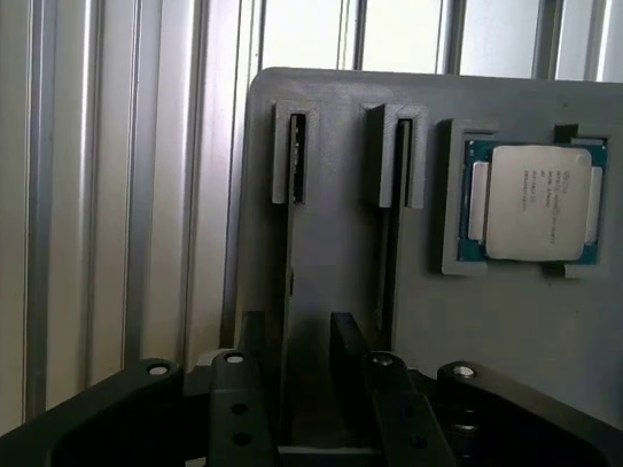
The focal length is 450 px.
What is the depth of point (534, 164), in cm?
16.1
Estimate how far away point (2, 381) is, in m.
0.183
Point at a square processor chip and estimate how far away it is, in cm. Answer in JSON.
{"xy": [531, 200], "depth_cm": 16.2}
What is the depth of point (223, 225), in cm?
18.2
